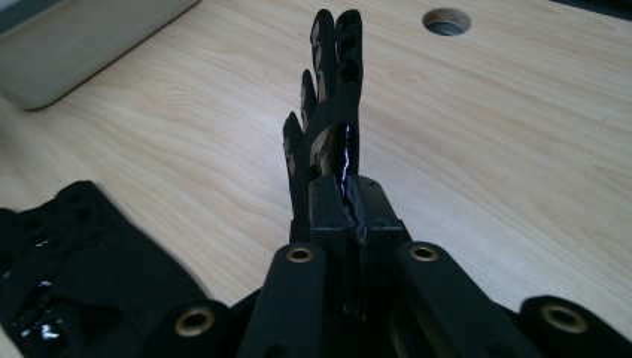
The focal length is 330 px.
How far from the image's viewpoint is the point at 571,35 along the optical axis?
0.314m

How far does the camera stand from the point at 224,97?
0.313m

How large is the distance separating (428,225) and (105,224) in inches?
9.35

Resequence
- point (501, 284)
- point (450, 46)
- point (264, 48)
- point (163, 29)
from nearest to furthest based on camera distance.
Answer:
1. point (501, 284)
2. point (450, 46)
3. point (264, 48)
4. point (163, 29)

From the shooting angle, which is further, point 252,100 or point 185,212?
point 252,100

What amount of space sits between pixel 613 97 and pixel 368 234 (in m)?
0.320

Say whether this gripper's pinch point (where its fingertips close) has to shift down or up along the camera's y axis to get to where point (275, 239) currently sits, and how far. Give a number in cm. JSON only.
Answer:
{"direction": "down", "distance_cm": 3.7}

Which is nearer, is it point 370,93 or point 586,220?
point 586,220

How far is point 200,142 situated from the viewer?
28.7 centimetres

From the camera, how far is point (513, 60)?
30.5 cm

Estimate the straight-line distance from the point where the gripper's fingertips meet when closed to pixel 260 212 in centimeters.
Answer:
14.4

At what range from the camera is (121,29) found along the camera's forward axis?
0.343 m

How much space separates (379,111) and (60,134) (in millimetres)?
300

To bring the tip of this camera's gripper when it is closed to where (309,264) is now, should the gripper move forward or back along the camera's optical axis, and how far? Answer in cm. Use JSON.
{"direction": "back", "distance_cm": 4.6}

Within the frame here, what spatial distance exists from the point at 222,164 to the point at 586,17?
1.263 ft

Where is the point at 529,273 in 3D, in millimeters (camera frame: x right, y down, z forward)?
(139, 61, 208)

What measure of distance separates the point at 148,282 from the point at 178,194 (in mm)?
73

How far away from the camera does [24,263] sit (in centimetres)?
22.4

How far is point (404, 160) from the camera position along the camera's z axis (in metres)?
0.259

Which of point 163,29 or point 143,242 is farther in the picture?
point 163,29

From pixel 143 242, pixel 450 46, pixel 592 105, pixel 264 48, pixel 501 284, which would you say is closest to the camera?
pixel 501 284

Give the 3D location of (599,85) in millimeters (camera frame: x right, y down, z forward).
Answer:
(247, -81, 280)

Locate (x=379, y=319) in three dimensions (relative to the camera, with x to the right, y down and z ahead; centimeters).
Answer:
(1.6, 3.5, 8.0)

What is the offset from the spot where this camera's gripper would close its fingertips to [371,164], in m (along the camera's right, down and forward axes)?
(0.036, -0.018, 0.148)

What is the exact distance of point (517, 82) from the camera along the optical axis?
11.43 inches

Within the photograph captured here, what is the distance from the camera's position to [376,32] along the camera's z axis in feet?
1.128

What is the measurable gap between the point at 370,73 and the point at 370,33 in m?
0.062
